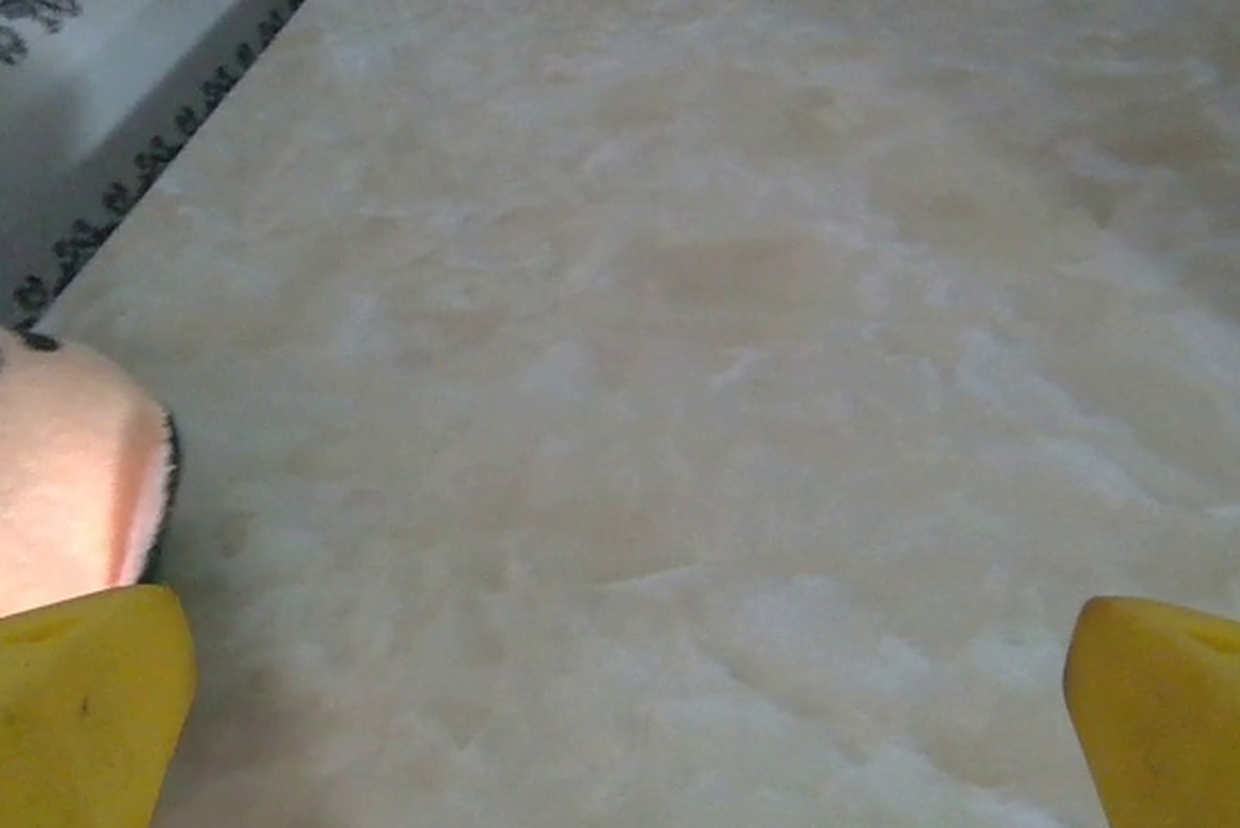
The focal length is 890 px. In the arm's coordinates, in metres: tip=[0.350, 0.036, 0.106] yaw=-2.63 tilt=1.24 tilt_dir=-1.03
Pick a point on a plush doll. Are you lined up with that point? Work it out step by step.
Plush doll: at (43, 454)
Spot straight below the gripper: below the image
Gap right in the image ≈ -0.108 m
Gap up in the image ≈ 0.051 m
Image right, in the arm's axes = (cos(yaw), sin(yaw)) = (cos(-2.63), sin(-2.63)) = (-0.872, -0.490)
Image up, in the arm's axes = (-sin(yaw), cos(yaw)) = (0.490, -0.872)
Move = gap right × image right + gap up × image up = -0.108 × (-0.872, -0.490) + 0.051 × (0.490, -0.872) = (0.119, 0.008) m
Target = tip + move = (0.350, 0.036) + (0.119, 0.008) = (0.469, 0.044) m
Length of the move = √(0.119² + 0.008²) = 0.119 m
Lined up (within 0.02 m)? 0.119 ≥ 0.02, so no
